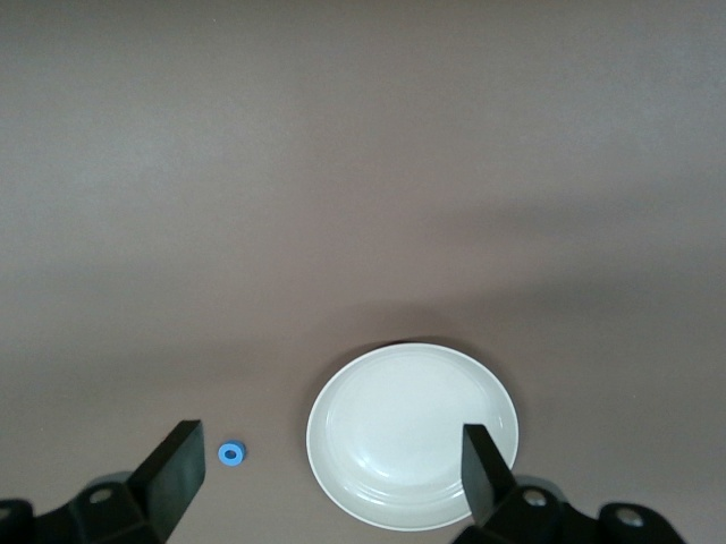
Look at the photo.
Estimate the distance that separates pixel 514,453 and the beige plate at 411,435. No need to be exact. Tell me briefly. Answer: About 97 millimeters apart.
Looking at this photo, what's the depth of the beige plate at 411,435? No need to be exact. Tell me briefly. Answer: Around 429 millimeters.
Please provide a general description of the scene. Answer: A round white dish and a small blue object with a lighter ring on its top rest on a plain greyish-beige surface. Two black gripper fingers extend into view from the lower edge of the image, one of them overlapping the dish. The rest of the surface is bare, with soft shadows across it.
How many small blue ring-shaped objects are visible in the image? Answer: There is one small blue ring-shaped object visible.
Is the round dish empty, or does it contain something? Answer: It is empty.
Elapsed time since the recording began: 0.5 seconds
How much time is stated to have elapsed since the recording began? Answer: 0.5 seconds
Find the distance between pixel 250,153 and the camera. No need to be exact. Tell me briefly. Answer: 377 millimeters, roughly.
